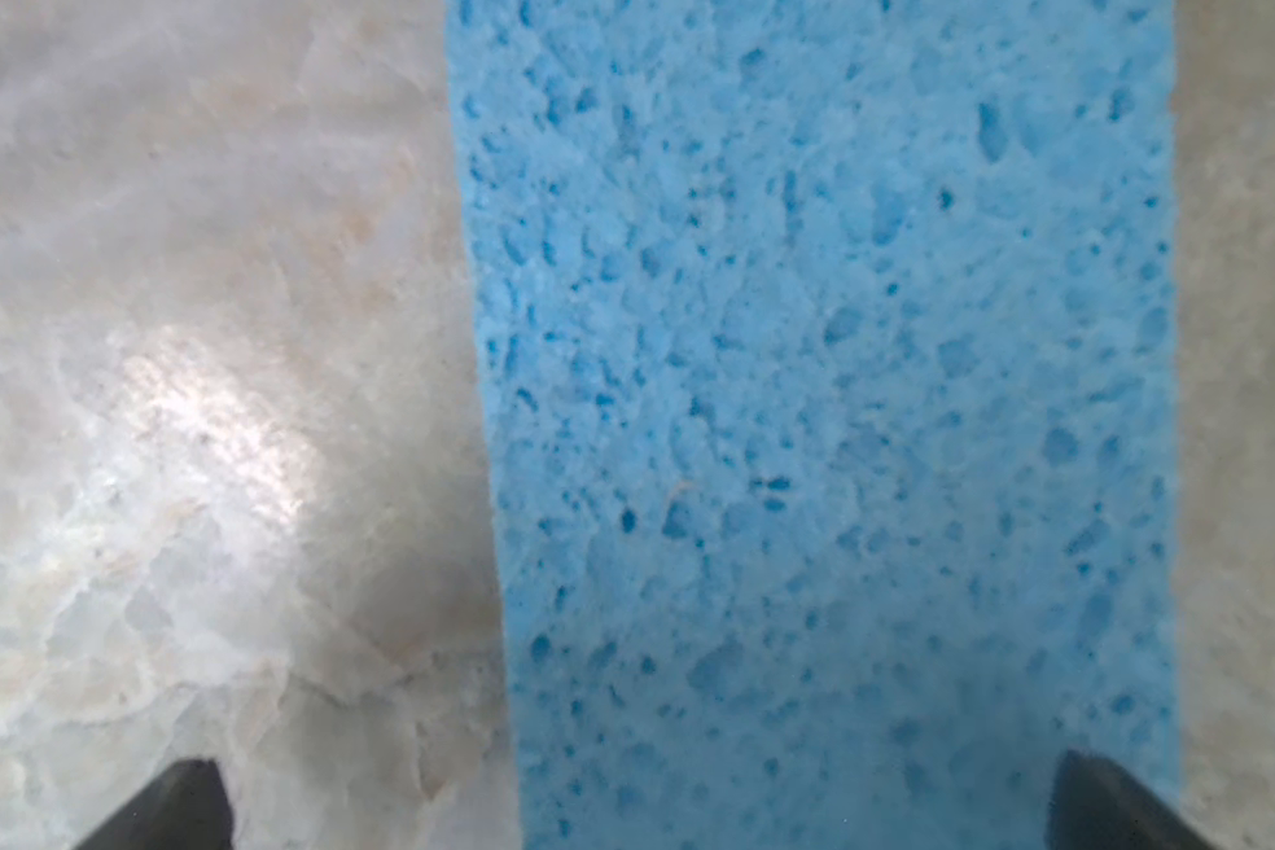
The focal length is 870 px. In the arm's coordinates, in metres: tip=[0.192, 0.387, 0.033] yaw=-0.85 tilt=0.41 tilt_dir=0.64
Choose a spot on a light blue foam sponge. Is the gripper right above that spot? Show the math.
Light blue foam sponge: at (813, 113)
Spot straight below the gripper: (628, 801)
Gap right in the picture ≈ 0.019 m
Gap up in the picture ≈ 0.070 m
Picture right, in the arm's axes = (cos(yaw), sin(yaw)) = (cos(-0.85), sin(-0.85)) = (0.660, -0.751)
Picture up, in the arm's axes = (-sin(yaw), cos(yaw)) = (0.751, 0.660)
Move = gap right * picture right + gap up * picture up = 0.019 * (0.660, -0.751) + 0.070 * (0.751, 0.660) = (0.065, 0.032) m
Goal = tip + move = (0.192, 0.387) + (0.065, 0.032) = (0.257, 0.419) m
Length of the move = sqrt(0.065^2 + 0.032^2) = 0.072 m
Lined up (within 0.02 m)? 0.072 >= 0.02, so no
